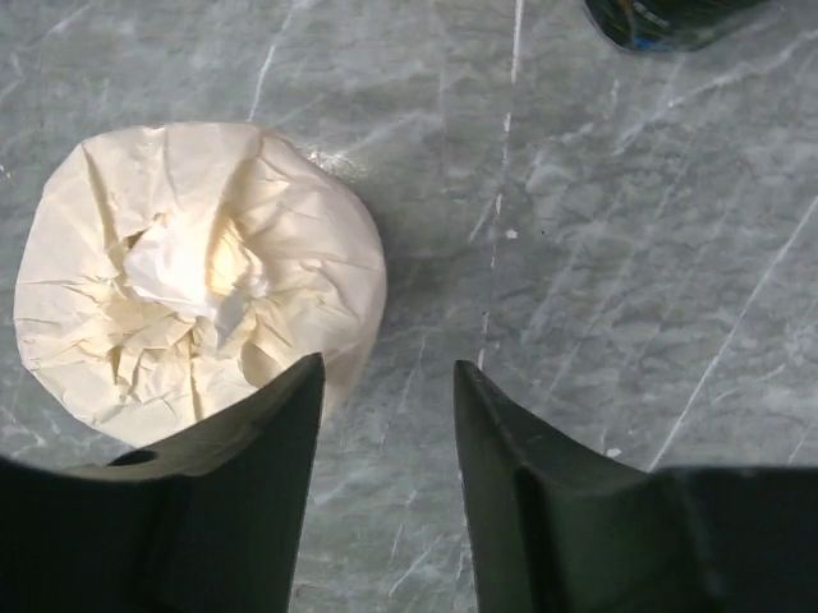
> Nudging the cream-beige paper towel roll @ 197,258 sideways with fingers on its left side in the camera's view: away from the gripper or toward the gripper?
Toward the gripper
> Bucketing x into two bins where bin 0 is the left half, which does the cream-beige paper towel roll @ 197,258 fall in, column 1 or column 0?
Column 0
> For someone looking through this camera's viewfinder, is the green bottle @ 637,24 on their left or right?
Right
> Measuring distance in pixels from the image's bottom edge, which of the green bottle @ 637,24 or the cream-beige paper towel roll @ 197,258 is farther?
The green bottle
> If the green bottle @ 637,24 were nudged away from the picture's centre line, which way would it travel, left or right?
Right
